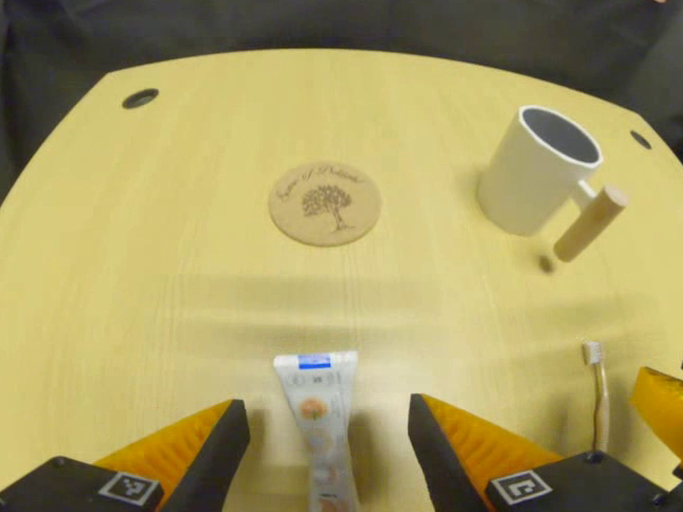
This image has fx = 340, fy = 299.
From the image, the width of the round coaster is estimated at 10.8 centimeters.
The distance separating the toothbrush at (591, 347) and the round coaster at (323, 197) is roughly 31.1 centimeters.
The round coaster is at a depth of 32.7 centimeters.
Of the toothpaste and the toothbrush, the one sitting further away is the toothbrush.
